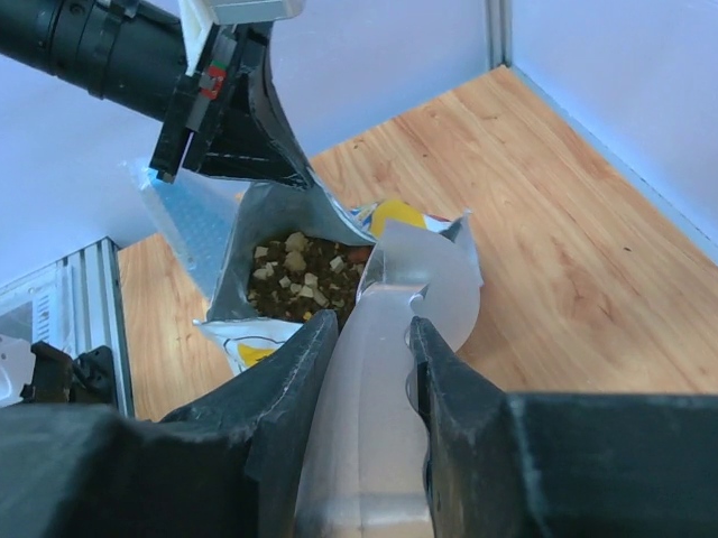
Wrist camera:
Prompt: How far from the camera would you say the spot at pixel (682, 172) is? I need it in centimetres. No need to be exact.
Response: 54

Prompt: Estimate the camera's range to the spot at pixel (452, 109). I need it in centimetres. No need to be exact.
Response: 76

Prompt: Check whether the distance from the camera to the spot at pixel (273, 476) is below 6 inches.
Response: yes

